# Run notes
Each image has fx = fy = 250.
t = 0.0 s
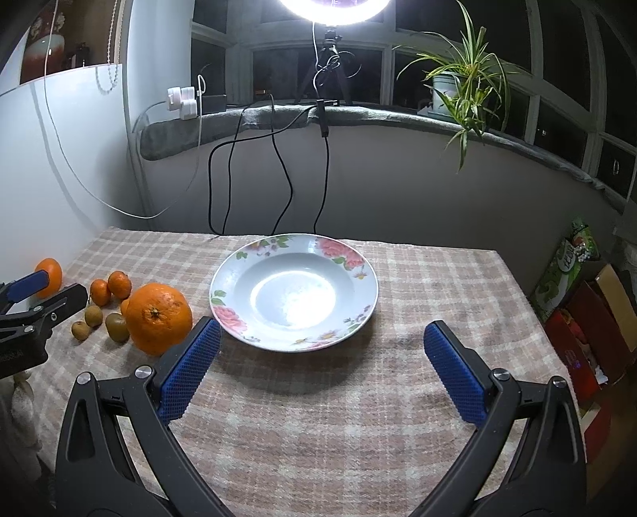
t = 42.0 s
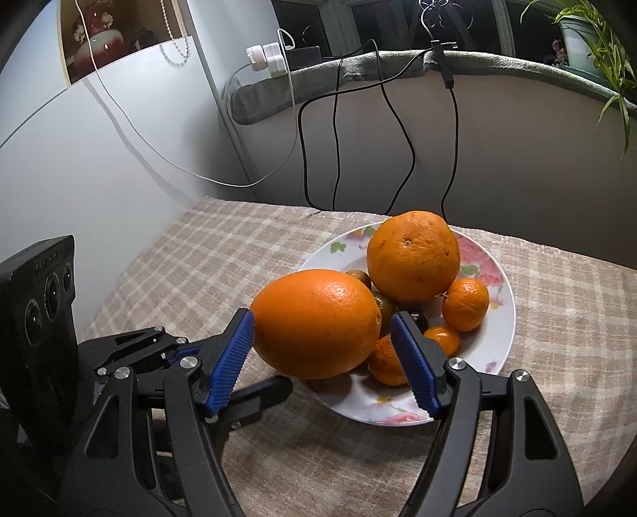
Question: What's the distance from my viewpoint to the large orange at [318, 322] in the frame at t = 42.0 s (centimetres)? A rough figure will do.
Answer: 11 cm

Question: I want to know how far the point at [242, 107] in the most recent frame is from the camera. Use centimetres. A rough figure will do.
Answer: 44 cm

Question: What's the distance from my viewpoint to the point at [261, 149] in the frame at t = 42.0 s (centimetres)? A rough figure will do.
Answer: 51 cm

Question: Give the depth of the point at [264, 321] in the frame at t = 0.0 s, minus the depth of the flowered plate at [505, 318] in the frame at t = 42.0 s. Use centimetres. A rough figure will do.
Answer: 11 cm

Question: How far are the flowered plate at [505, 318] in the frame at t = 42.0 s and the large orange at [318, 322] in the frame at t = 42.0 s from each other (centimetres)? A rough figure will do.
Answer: 13 cm

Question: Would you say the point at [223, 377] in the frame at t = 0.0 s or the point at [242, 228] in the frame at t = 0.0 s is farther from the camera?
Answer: The point at [242, 228] in the frame at t = 0.0 s

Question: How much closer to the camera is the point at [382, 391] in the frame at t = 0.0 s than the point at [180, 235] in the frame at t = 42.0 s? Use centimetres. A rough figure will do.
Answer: 22 cm

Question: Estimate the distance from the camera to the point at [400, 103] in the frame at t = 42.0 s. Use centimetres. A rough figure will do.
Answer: 30 cm

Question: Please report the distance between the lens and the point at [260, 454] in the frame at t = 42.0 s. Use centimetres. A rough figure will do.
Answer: 13 cm

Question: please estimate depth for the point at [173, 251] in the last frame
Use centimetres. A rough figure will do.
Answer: 36 cm

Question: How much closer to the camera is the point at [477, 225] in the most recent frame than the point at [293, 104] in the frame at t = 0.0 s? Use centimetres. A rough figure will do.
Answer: 8 cm

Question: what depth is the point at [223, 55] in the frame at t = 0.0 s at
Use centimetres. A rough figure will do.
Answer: 81 cm

